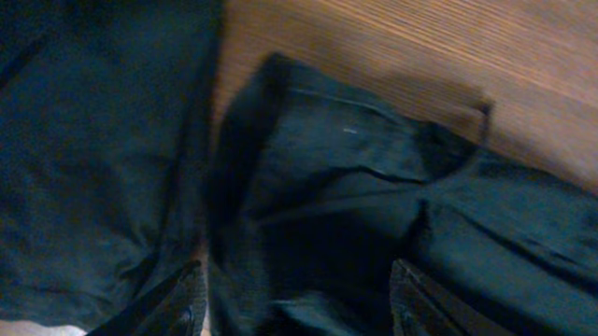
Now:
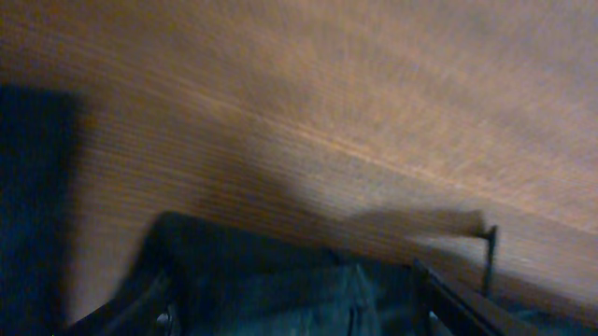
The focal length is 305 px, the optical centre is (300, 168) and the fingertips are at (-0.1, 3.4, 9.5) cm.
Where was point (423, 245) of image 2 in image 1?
[437, 108]
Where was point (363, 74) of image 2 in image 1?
out of view
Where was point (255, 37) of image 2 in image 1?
out of view
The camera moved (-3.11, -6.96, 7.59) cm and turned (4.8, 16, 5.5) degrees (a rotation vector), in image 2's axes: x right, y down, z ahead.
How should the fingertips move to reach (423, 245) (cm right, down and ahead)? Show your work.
Match in image 1: (437, 108)
Lens distortion: small
Corrected for the turn = (437, 108) rotated by (-4.8, -16, -5.5) degrees = (338, 130)
Disparity in y = 130 - 245 = -115 px
Pixels from centre = 130 - 168 = -38 px
Depth = (focal length * move down - pixels from centre * move ahead) / disparity = (305 * (-6.96) - (-38) * 7.59) / (-115) = (-2122.8 - (-288.42)) / (-115) = -1834.38 / (-115) = 16.0 cm
Right of the camera = (x - centre x) * depth / focal length = (423 - 300) * 16.0 / 305 = 6.5 cm
Down from the camera = (y - centre y) * depth / focal length = (245 - 168) * 16.0 / 305 = 4.0 cm
From the fingertips = (right, down, depth) - fingertips = (6.5, 4.0, 16.0) - (-0.1, 3.4, 9.5) = (6.6, 0.6, 6.5) cm
Is that point where the fingertips would close? no
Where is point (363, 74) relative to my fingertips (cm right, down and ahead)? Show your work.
Match in image 1: out of view, so can't triangulate
Depth by eye: about 14.3 cm
Right of the camera = (x - centre x) * depth / focal length = (363 - 300) * 14.3 / 305 = 3.0 cm
Down from the camera = (y - centre y) * depth / focal length = (74 - 168) * 14.3 / 305 = -4.4 cm
From the fingertips = (right, down, depth) - fingertips = (3.0, -4.4, 14.3) - (-0.1, 3.4, 9.5) = (3.1, -7.8, 4.8) cm
Is that point where the fingertips would close? no
